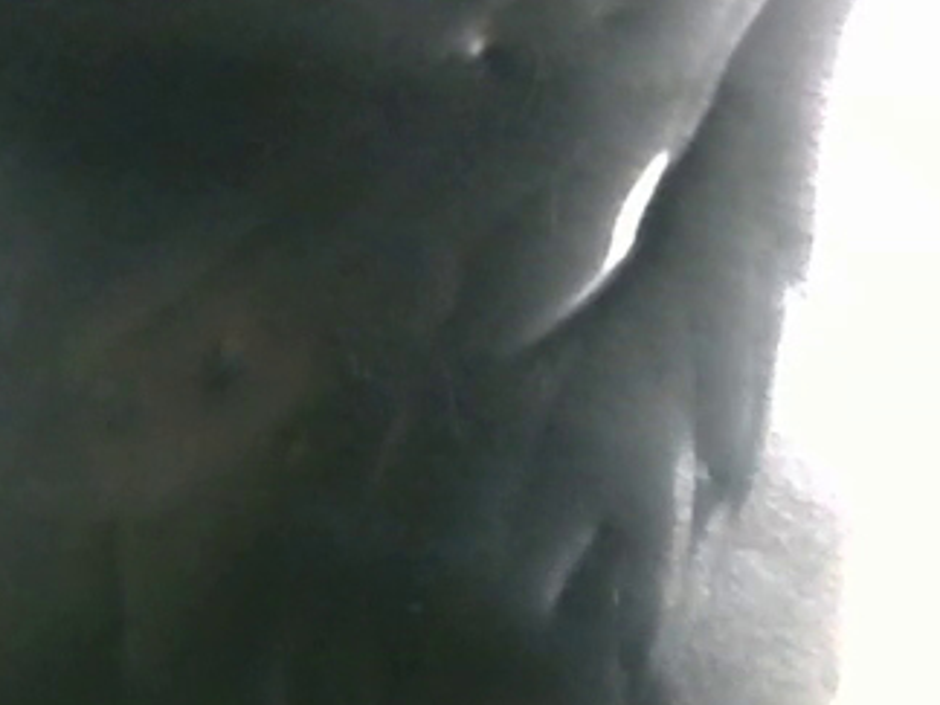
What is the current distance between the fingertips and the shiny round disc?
9.0 cm
